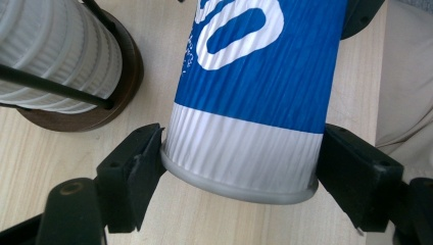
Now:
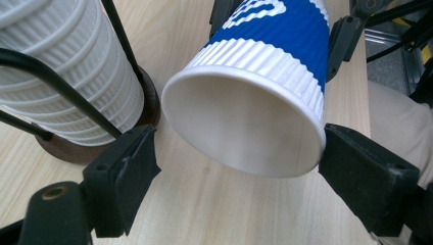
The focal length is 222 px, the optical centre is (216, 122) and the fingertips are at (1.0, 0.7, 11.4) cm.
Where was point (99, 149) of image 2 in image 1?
[84, 116]
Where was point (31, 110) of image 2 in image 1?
out of view
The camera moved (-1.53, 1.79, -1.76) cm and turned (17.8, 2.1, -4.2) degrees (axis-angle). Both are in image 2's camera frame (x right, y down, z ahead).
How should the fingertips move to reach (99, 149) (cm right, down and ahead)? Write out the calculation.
In image 1: (84, 116)
Lens distortion: small
With the camera's turn undone = (84, 116) rotated by (-17.8, -2.1, 4.2) degrees = (66, 177)
Disparity in x = 66 − 99 = -33 px
Pixels from centre = 66 − 216 = -150 px
Depth = (focal length × move right − pixels from centre × move ahead) ÷ disparity = (222 × (-1.53) − (-150) × (-1.76)) ÷ (-33) = (-339.66 − 264) ÷ (-33) = -603.66 ÷ (-33) = 18.3 cm
Right of the camera = (x − centre x) × depth ÷ focal length = (99 − 216) × 18.3 ÷ 222 = -9.6 cm
Down from the camera = (y − centre y) × depth ÷ focal length = (149 − 122) × 18.3 ÷ 222 = 2.2 cm
Offset = (right, down, depth) − fingertips = (-9.6, 2.2, 18.3) − (1.0, 0.7, 11.4) = (-10.6, 1.5, 6.9) cm
If I closed now, would that point be between the fingertips? no
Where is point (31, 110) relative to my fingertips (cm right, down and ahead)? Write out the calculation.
In image 1: out of view, so can't triangulate
Depth by eye ≈ 12.2 cm
Right of the camera = (x − centre x) × depth ÷ focal length = (31 − 216) × 12.2 ÷ 222 = -10.2 cm
Down from the camera = (y − centre y) × depth ÷ focal length = (110 − 122) × 12.2 ÷ 222 = -0.7 cm
Offset = (right, down, depth) − fingertips = (-10.2, -0.7, 12.2) − (1.0, 0.7, 11.4) = (-11.2, -1.4, 0.8) cm
If I closed now, would that point be between the fingertips? no
